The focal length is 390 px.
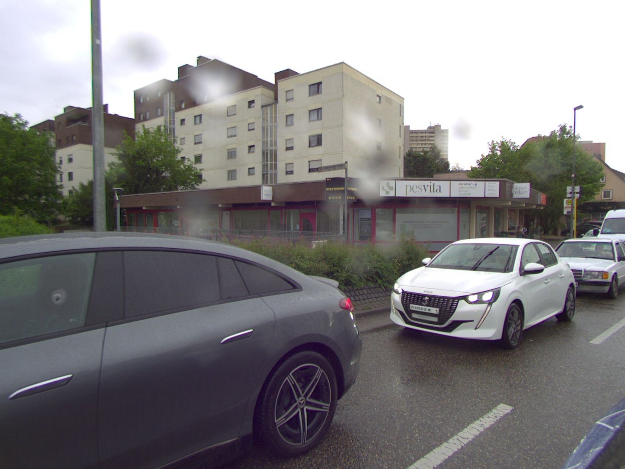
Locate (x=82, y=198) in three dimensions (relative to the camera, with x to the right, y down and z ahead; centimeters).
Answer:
(-3306, -500, 5440)

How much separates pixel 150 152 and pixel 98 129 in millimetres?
35635

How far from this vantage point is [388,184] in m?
20.3

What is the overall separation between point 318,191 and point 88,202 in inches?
1831

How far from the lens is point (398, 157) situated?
51.4 m

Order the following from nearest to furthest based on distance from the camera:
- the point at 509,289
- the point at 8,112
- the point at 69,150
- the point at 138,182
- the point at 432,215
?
1. the point at 509,289
2. the point at 8,112
3. the point at 432,215
4. the point at 138,182
5. the point at 69,150

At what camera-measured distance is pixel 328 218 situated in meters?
23.8

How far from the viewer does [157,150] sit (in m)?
39.2

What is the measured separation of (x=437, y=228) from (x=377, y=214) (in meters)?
3.49

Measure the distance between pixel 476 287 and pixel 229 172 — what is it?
48704mm

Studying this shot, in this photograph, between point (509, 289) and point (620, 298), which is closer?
point (509, 289)

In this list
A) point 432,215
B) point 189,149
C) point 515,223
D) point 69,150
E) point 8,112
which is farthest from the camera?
point 69,150

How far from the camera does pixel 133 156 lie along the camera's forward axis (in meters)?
39.0

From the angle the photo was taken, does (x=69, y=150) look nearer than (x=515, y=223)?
No

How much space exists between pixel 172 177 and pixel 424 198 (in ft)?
98.4

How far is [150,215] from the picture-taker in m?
35.7

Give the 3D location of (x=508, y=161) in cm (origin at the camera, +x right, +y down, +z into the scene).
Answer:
(2248, -804, 4544)

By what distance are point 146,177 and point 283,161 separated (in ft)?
49.8

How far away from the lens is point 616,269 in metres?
9.33

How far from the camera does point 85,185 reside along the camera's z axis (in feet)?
188

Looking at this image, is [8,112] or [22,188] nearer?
[8,112]

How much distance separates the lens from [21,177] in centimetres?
3641

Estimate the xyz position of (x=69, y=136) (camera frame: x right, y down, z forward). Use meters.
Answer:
(-38.07, -14.76, 59.17)
